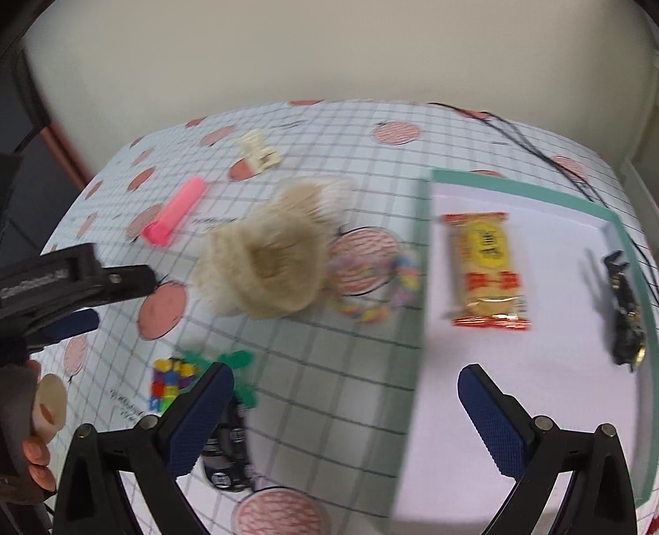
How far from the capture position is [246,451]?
0.143 meters

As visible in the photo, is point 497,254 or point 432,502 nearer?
point 432,502

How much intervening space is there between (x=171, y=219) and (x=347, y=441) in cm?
29.9

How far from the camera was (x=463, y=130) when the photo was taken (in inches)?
12.50

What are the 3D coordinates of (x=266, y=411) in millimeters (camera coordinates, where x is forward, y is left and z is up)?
(163, 44, -98)

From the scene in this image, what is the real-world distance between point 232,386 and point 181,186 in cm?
36.0

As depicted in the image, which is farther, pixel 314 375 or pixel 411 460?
pixel 314 375

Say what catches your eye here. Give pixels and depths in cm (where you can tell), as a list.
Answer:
- teal-edged tray [537, 191]: 20.0 cm
- pastel hair tie [382, 287]

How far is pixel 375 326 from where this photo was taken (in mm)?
186

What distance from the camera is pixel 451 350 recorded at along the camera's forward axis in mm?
163

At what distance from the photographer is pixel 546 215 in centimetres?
20.9

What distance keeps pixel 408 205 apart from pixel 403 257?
0.303 ft

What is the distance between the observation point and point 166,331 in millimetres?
215

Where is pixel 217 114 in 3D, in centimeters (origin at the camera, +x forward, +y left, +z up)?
(51.8, 26.4, 35.8)

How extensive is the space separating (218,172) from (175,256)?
0.479 ft

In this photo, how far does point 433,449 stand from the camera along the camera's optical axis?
12.9 centimetres

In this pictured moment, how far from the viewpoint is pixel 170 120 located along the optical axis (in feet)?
1.967

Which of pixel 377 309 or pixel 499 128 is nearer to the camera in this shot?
pixel 377 309
